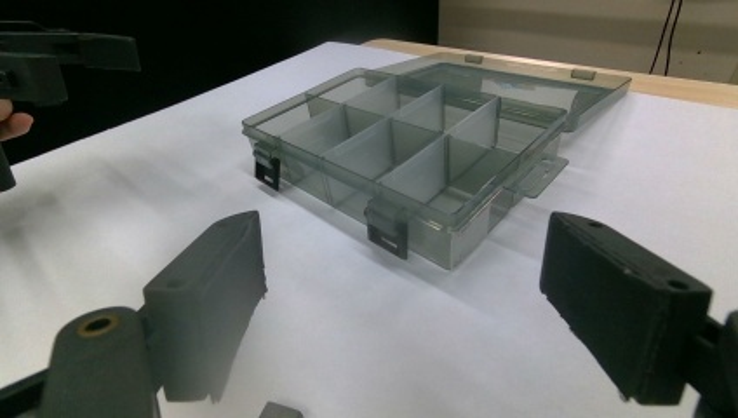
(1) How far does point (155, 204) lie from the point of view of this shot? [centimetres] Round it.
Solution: 29 centimetres
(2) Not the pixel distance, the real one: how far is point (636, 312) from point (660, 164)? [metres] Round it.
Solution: 0.24 metres
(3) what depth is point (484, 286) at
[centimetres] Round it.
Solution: 19 centimetres
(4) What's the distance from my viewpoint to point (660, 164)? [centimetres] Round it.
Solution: 25 centimetres
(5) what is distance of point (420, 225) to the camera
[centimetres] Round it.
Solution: 19 centimetres
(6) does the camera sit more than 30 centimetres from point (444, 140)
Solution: no
